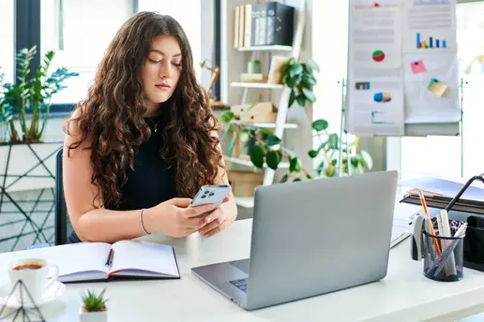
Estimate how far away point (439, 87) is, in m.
2.764
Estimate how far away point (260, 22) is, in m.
3.529
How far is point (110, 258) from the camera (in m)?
1.370
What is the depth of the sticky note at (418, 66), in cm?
279.7
